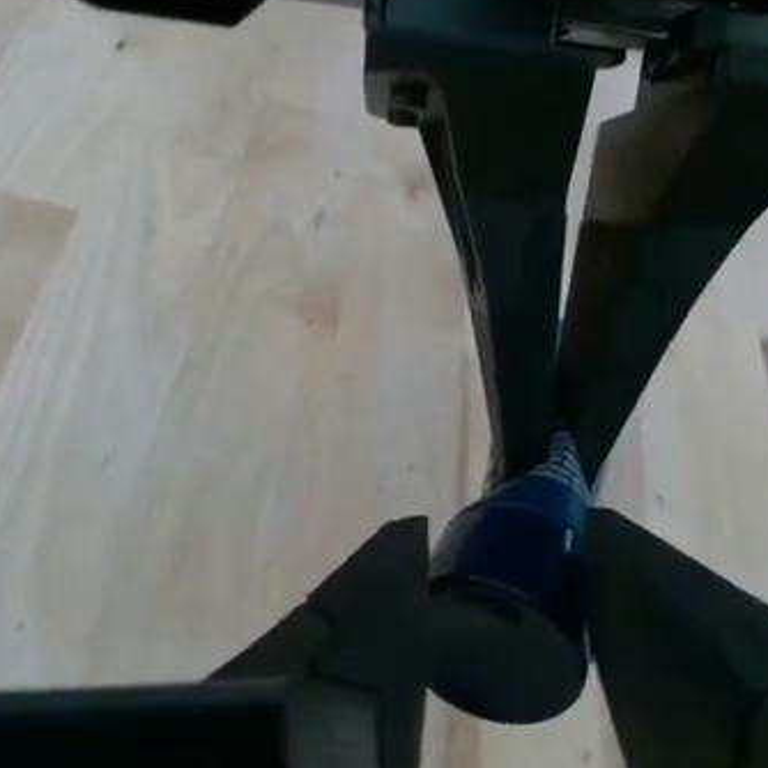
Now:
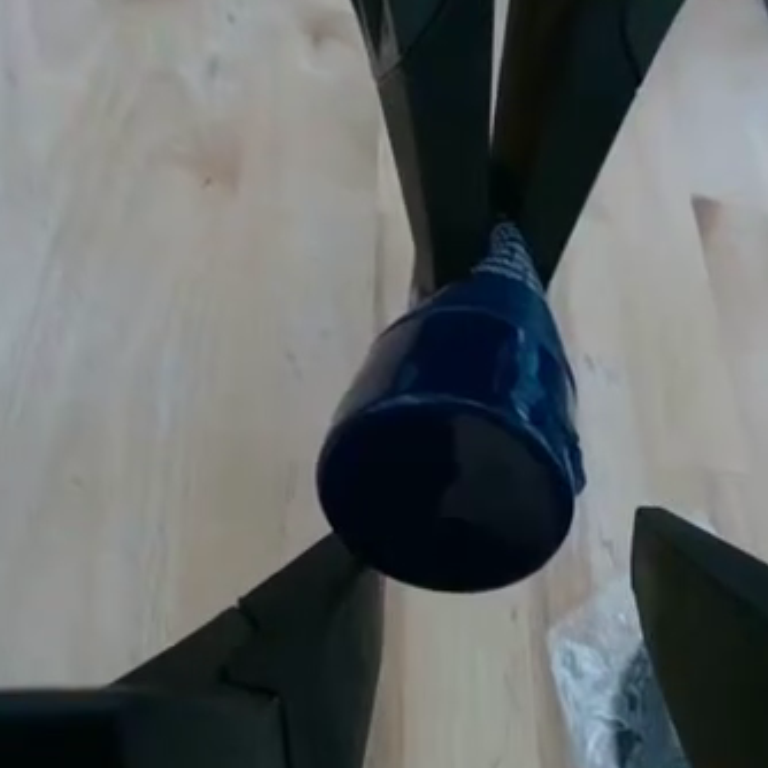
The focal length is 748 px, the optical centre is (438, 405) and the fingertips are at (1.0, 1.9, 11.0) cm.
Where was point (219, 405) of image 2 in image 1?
[313, 534]
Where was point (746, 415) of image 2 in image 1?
out of view
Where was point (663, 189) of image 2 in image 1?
[733, 330]
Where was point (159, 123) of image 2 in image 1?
[270, 268]
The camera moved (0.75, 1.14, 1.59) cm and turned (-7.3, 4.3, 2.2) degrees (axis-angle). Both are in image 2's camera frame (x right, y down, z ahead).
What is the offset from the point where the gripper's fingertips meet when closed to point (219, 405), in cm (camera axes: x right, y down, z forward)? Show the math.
Same point in image 1: (313, 534)
Lens distortion: small
With the camera's turn undone = (313, 534) rotated by (7.3, -4.3, -2.2) degrees = (260, 444)
Disparity in x = 260 − 219 = 41 px
Pixels from centre = 260 − 438 = -178 px
Depth = (focal length × move right − pixels from centre × move ahead) ÷ disparity = (748 × 0.75 − (-178) × 1.59) ÷ 41 = (561 − (-283.02)) ÷ 41 = 844.02 ÷ 41 = 20.6 cm
Right of the camera = (x − centre x) × depth ÷ focal length = (219 − 438) × 20.6 ÷ 748 = -6.0 cm
Down from the camera = (y − centre y) × depth ÷ focal length = (405 − 405) × 20.6 ÷ 748 = 0.0 cm
From the fingertips = (right, down, depth) − fingertips = (-6.0, 0.0, 20.6) − (1.0, 1.9, 11.0) = (-7.0, -1.9, 9.6) cm
Between the fingers? no
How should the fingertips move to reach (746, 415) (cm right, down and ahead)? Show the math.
Same point in image 1: out of view, so can't triangulate
Estimated depth ≈ 27.7 cm
Right of the camera = (x − centre x) × depth ÷ focal length = (746 − 438) × 27.7 ÷ 748 = 11.4 cm
Down from the camera = (y − centre y) × depth ÷ focal length = (415 − 405) × 27.7 ÷ 748 = 0.4 cm
From the fingertips = (right, down, depth) − fingertips = (11.4, 0.4, 27.7) − (1.0, 1.9, 11.0) = (10.4, -1.5, 16.7) cm
Between the fingers? no
